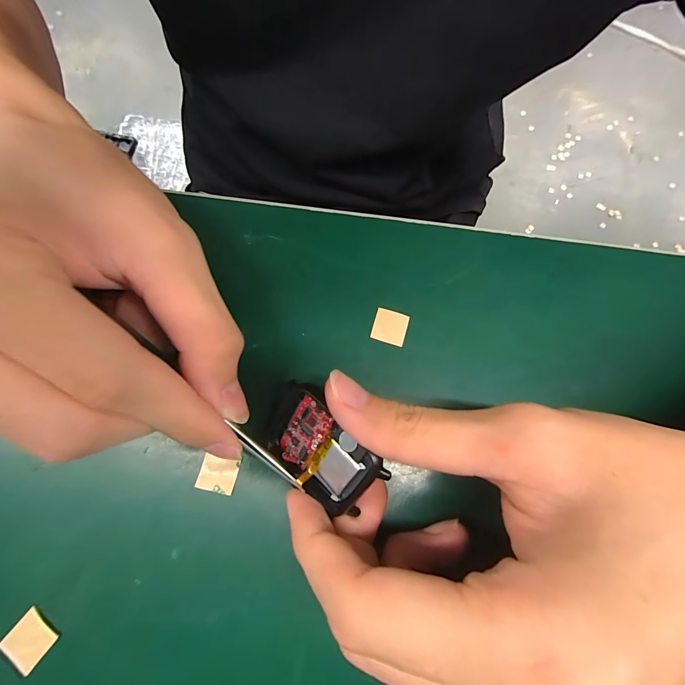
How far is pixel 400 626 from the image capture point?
0.265ft

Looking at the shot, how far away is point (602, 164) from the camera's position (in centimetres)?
108.2

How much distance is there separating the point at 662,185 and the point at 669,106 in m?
0.35

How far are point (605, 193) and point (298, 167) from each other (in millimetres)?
1142

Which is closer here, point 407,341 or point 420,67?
point 407,341

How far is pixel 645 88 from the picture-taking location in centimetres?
119.7

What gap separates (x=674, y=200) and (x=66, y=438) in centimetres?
154.5

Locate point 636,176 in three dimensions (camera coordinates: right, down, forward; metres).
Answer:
(0.919, -0.519, 1.073)

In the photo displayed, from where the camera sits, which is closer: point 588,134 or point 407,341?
point 407,341

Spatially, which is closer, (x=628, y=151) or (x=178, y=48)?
(x=178, y=48)

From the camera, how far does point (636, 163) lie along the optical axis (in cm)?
109.2

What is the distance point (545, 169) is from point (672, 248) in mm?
439

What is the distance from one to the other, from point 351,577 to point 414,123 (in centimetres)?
30.6

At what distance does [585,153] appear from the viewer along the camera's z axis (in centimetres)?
109.2

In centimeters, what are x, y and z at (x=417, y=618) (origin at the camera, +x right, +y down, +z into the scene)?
(1.7, 6.4, 8.0)

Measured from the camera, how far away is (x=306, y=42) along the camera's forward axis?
0.847 feet

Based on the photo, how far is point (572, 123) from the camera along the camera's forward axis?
1123 millimetres

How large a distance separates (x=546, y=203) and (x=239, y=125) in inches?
41.21

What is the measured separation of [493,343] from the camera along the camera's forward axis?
6.28 inches

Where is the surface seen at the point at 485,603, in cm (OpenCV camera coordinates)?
(3.2, 5.8, 7.7)

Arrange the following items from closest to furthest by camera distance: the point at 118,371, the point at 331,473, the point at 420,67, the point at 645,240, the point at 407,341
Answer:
the point at 118,371 < the point at 331,473 < the point at 407,341 < the point at 420,67 < the point at 645,240

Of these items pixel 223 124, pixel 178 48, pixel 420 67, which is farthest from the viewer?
pixel 223 124

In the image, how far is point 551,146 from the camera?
3.607ft
